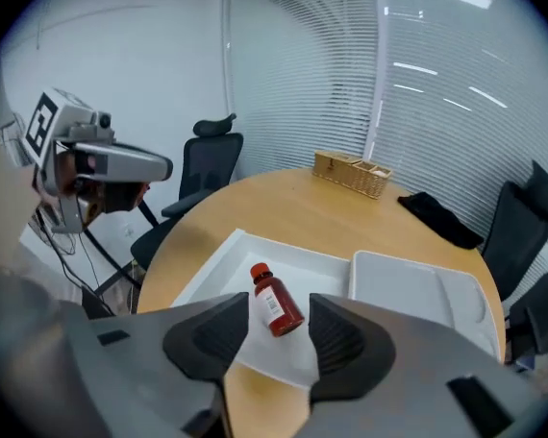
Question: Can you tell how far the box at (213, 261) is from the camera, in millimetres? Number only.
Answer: 206

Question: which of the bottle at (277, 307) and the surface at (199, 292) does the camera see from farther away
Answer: surface at (199, 292)

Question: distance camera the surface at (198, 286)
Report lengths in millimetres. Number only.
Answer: 175

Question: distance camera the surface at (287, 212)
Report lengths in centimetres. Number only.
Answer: 39.6

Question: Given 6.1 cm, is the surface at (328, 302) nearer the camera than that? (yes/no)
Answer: no

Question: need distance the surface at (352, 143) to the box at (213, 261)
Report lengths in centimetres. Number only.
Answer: 76.2

